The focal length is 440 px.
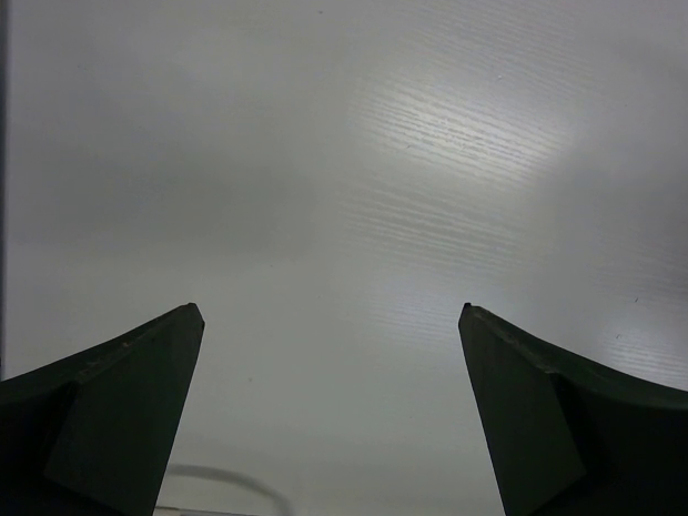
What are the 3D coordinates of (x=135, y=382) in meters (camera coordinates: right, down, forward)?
(-0.049, 0.029, 0.103)

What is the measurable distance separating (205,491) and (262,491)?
0.05 metres

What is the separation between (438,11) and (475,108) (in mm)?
61

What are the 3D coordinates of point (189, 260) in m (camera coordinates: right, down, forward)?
(-0.104, 0.002, 0.293)

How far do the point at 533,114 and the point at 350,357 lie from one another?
21.6 cm

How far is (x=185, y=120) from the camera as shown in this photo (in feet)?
0.86

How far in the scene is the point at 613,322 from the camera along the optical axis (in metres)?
0.35

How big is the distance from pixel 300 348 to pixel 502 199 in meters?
0.18

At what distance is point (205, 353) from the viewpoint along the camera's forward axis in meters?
0.32

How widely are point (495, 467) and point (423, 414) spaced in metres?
0.26

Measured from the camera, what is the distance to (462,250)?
12.35 inches

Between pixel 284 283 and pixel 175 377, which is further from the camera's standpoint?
pixel 284 283

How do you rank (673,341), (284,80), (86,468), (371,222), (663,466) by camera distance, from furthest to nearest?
(673,341), (371,222), (284,80), (86,468), (663,466)

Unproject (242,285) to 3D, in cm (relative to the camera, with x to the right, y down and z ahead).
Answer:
(-7.1, 1.9, 30.4)

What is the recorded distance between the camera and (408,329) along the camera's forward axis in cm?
33.3

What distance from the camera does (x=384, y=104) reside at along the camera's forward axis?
27.1 centimetres

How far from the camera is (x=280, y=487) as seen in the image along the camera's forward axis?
37.7 centimetres

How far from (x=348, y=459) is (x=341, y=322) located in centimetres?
13.7

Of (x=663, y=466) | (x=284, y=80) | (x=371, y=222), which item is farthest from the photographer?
(x=371, y=222)

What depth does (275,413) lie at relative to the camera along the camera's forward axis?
0.35 meters

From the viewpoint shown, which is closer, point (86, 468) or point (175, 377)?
point (86, 468)

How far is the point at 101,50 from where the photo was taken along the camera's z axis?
0.24m

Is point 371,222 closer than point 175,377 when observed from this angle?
No
